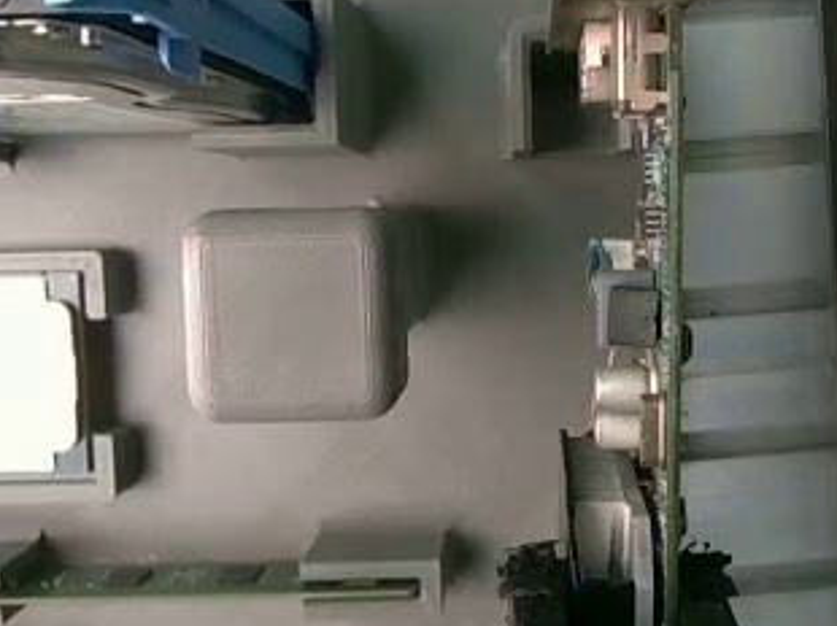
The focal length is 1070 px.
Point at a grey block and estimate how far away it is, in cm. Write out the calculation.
Pixel: (298, 295)
Opposite edges: (299, 212), (304, 420)
Apparent size = √((304 − 299)² + (420 − 212)²) = 208 px
Real size ≈ 2.8 cm
Distance from the camera = focal length × real size ÷ apparent size = 1070 × 2.8 ÷ 208 = 14.4 cm
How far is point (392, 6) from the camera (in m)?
0.278
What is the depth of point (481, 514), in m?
0.288
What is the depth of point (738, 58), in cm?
28.4
